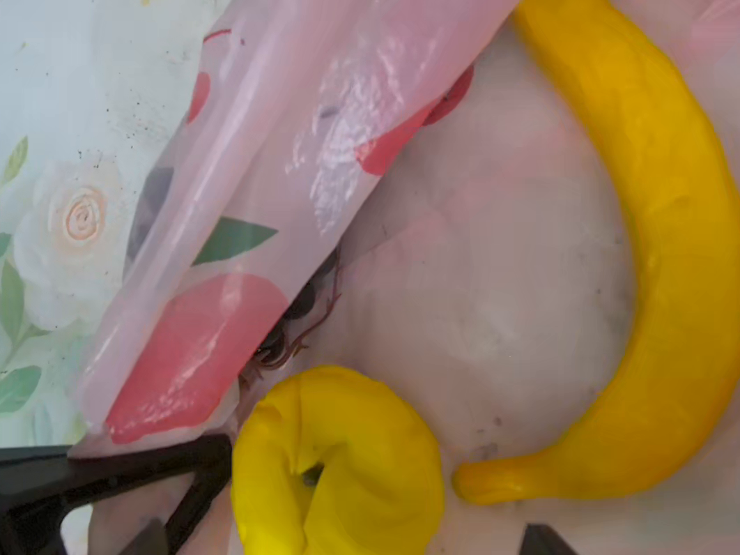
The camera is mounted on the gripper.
If the gripper and the banana were listed in the camera's left-to-right order, would the banana come last?
yes
In standard image pixel coordinates, would the check x(the banana) < x(the yellow lemon) pass?
no
Scanning this photo from top to bottom, which do you reach first, the banana or the yellow lemon?
the banana
Zoomed in at the top of this image and scrolling down, which of the yellow lemon or the banana comes into view first?
the banana
